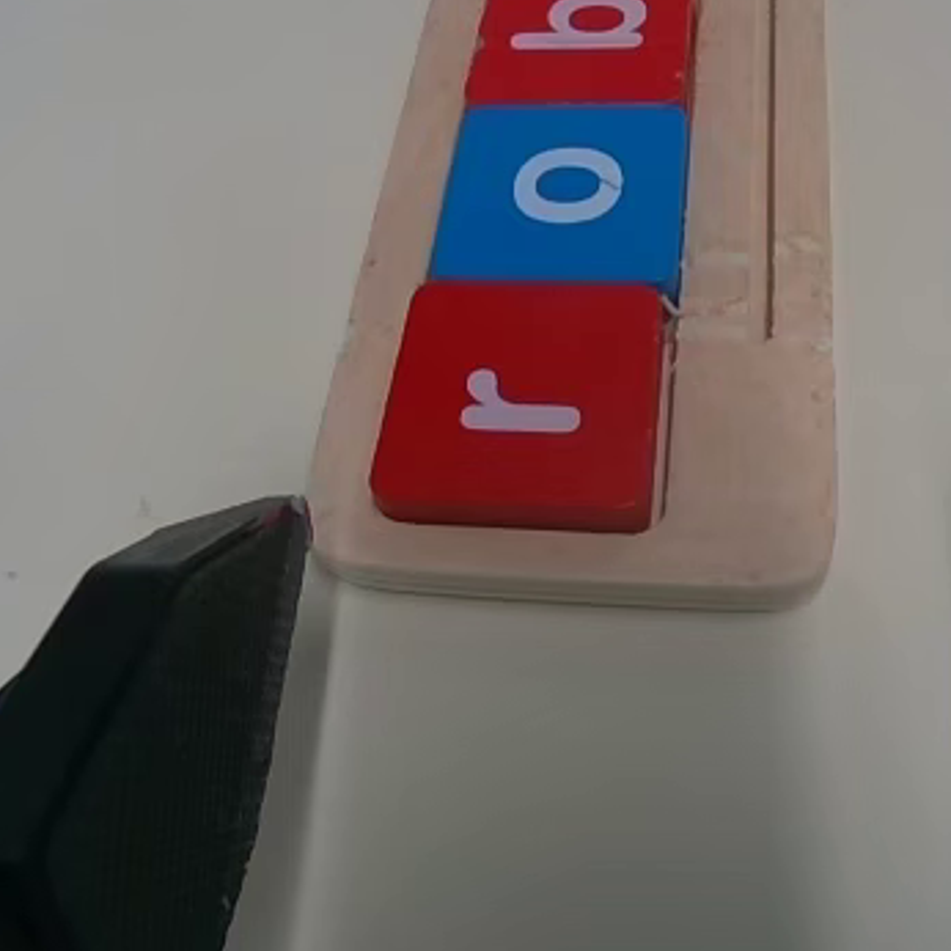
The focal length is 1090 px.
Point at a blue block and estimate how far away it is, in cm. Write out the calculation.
Location: (564, 193)
Opposite edges: (448, 184), (681, 201)
Size in the image = √((681 − 448)² + (201 − 184)²) = 234 px
Actual size ≈ 3.1 cm
Depth = focal length × actual size ÷ size in the image = 1090 × 3.1 ÷ 234 = 14.4 cm
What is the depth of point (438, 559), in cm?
11.9
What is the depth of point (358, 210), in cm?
15.7
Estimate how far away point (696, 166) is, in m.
0.15
